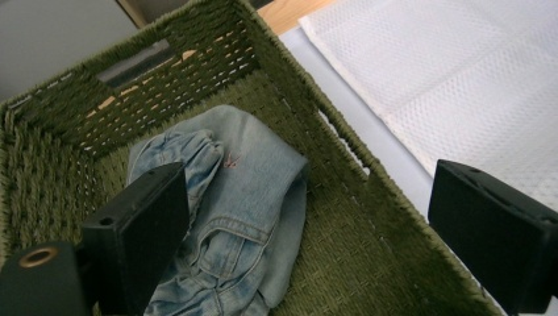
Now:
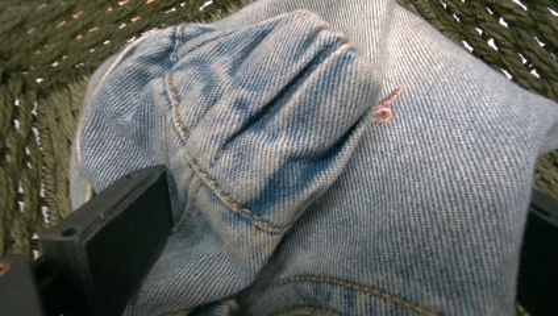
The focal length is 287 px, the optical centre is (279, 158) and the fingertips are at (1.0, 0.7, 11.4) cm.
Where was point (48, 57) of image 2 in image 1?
[101, 140]
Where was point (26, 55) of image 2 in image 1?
[91, 141]
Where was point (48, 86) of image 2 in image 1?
[98, 155]
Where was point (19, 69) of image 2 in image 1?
[86, 147]
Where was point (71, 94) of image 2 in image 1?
[111, 158]
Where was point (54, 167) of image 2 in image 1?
[105, 197]
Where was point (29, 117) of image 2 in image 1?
[91, 172]
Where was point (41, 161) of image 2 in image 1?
[99, 194]
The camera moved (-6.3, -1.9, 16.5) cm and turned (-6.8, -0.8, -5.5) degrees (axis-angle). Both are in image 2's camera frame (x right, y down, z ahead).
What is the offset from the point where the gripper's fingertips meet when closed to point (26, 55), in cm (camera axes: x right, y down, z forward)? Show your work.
Match in image 1: (91, 141)
Lens distortion: small
Without the rotation = (91, 141) rotated by (6.8, 0.8, 5.5) degrees = (98, 89)
Parallax in x = 98 - 26 = 72 px
Pixels from centre = 98 - 279 = -181 px
Depth = (focal length × move right - pixels from centre × move ahead) / parallax = (287 × (-6.3) - (-181) × 16.5) / 72 = (-1808.1 - (-2986.5)) / 72 = 1178.4 / 72 = 16.4 cm
Right of the camera = (x - centre x) × depth / focal length = (26 - 279) × 16.4 / 287 = -14.5 cm
Down from the camera = (y - centre y) × depth / focal length = (55 - 158) × 16.4 / 287 = -5.9 cm
Offset = (right, down, depth) - fingertips = (-14.5, -5.9, 16.4) - (1.0, 0.7, 11.4) = (-15.5, -6.6, 5.0) cm
Would closing now pinch that exact spot? no
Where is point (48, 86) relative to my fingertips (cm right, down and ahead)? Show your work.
Match in image 1: (98, 155)
Lens distortion: small
Without the rotation = (98, 155) rotated by (6.8, 0.8, 5.5) degrees = (104, 104)
Parallax in x = 104 - 48 = 56 px
Pixels from centre = 104 - 279 = -175 px
Depth = (focal length × move right - pixels from centre × move ahead) / parallax = (287 × (-6.3) - (-175) × 16.5) / 56 = (-1808.1 - (-2887.5)) / 56 = 1079.4 / 56 = 19.3 cm
Right of the camera ≈ -15.8 cm
Down from the camera ≈ -4.9 cm
Offset = (right, down, depth) - fingertips = (-15.8, -4.9, 19.3) - (1.0, 0.7, 11.4) = (-16.8, -5.6, 7.9) cm
Would closing now pinch that exact spot? no
